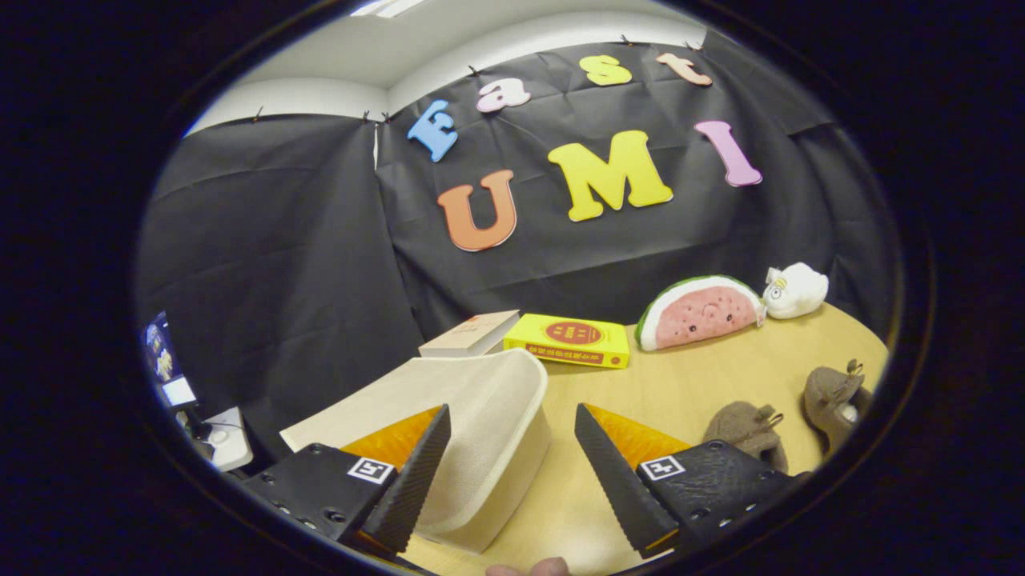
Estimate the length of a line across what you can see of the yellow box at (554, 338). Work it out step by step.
Physical size ≈ 26.4 cm
Endpoints: (506, 333), (629, 347)
Apparent size = √((629 − 506)² + (347 − 333)²) = 124 px
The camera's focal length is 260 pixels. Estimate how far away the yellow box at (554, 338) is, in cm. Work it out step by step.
Distance = focal length × physical size / apparent size = 260 × 26.4 / 124 = 55.4 cm
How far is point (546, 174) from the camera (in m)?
0.800
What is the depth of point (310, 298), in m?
0.722
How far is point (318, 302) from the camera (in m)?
0.747
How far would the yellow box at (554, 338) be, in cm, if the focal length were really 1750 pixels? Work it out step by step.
Distance = focal length × physical size / apparent size = 1750 × 26.4 / 124 = 372.6 cm
